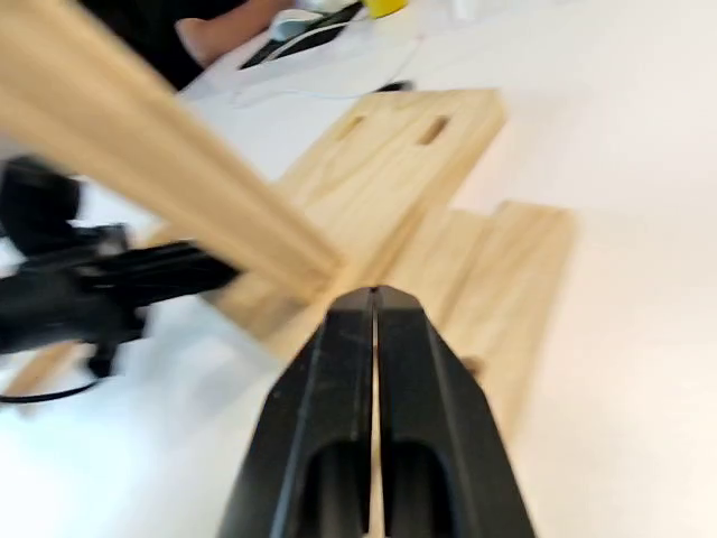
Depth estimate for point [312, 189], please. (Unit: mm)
255 millimeters from the camera.
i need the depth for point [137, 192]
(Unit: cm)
The camera is 12.2 centimeters from point [137, 192].
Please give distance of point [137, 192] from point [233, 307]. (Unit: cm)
It's about 9.8 centimeters.
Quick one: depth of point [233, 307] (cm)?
20.8 centimeters or so.
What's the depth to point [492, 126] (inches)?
Maybe 9.4 inches.
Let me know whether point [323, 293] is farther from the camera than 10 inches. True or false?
false
